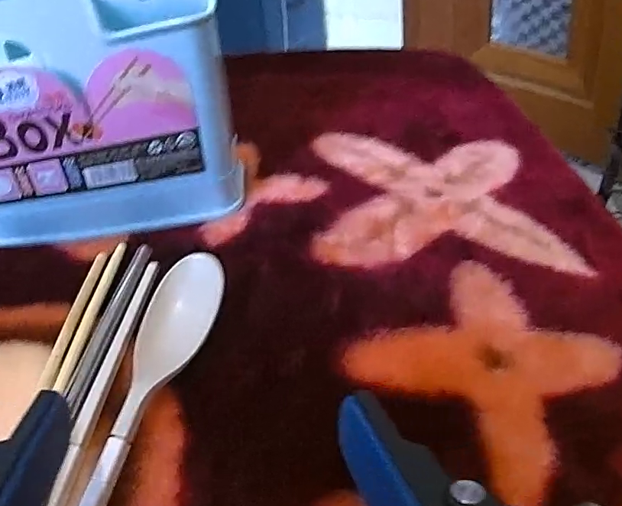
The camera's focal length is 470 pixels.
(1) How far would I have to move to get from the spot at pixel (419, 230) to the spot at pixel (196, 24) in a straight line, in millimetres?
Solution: 140 mm.
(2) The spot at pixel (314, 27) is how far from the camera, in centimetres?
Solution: 147.5 cm.
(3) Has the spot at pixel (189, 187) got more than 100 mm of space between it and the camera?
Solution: Yes.
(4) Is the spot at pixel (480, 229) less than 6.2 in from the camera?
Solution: No.
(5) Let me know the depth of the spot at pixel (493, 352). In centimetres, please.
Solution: 16.1 cm.
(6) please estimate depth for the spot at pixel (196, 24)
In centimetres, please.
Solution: 18.1 cm.
